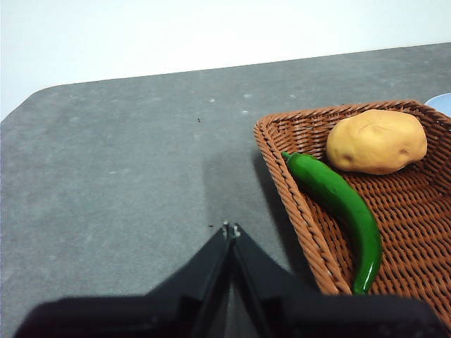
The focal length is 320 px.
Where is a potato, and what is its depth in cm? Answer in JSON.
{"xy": [375, 141], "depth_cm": 29.9}
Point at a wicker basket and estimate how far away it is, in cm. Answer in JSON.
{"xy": [409, 200], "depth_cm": 29.9}
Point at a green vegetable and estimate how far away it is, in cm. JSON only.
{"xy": [328, 188], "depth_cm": 27.7}
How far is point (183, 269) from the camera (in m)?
0.092
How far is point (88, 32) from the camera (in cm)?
67.7
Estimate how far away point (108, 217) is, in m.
0.329
